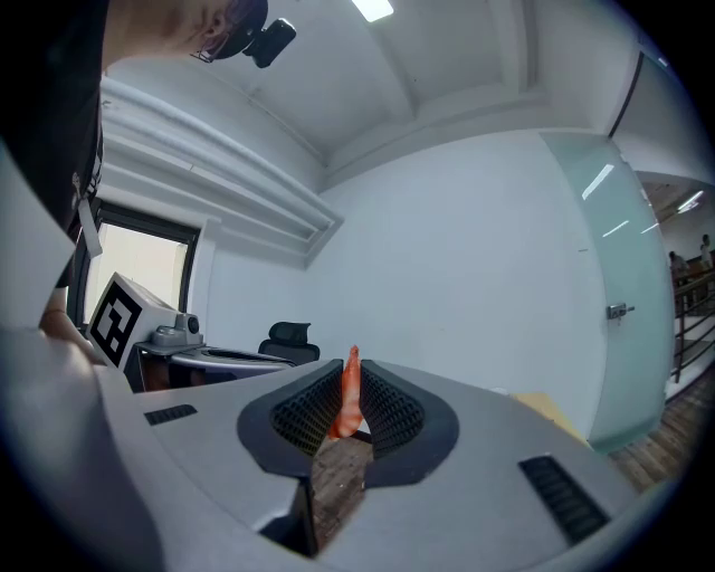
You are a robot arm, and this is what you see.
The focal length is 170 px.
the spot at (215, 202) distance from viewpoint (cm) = 101.9
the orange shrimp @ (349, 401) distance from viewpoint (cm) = 9.8
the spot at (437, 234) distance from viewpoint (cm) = 107.3
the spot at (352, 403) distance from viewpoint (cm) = 9.8
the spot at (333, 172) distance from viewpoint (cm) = 195.9
